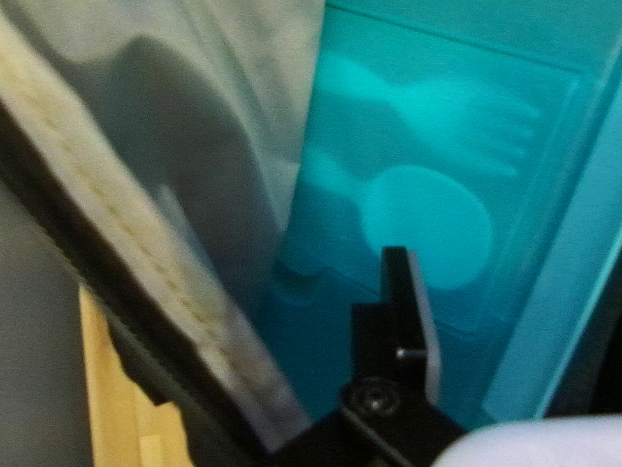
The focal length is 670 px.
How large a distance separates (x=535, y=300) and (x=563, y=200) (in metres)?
0.027

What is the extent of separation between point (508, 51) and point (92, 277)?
0.417 feet

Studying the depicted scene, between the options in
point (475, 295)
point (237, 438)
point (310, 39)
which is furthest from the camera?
point (310, 39)

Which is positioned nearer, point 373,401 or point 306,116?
point 373,401

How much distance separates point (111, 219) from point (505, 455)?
7.4 cm

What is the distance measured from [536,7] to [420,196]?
61 mm

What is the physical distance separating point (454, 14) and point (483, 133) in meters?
0.036

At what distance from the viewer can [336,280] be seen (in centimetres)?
21.9

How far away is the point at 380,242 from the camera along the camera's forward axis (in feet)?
0.689

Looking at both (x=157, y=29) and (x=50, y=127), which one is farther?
(x=157, y=29)

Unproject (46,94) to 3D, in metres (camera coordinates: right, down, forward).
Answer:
(-0.042, -0.022, 0.107)

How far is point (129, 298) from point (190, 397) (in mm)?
25

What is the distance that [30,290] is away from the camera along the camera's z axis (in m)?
0.726

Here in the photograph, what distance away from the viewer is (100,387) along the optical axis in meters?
0.556

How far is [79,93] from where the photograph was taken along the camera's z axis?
5.03 inches

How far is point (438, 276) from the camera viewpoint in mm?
197

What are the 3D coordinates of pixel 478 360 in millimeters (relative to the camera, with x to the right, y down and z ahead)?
(47, 36, 188)

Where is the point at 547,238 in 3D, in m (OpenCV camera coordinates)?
(0.063, 0.001, 0.177)

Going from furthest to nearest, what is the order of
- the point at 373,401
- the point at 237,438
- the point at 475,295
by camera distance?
the point at 475,295
the point at 237,438
the point at 373,401

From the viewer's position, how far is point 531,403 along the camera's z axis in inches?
6.76

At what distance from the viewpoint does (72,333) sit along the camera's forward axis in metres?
0.742

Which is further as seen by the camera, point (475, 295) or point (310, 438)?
point (475, 295)

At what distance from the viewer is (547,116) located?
177 millimetres
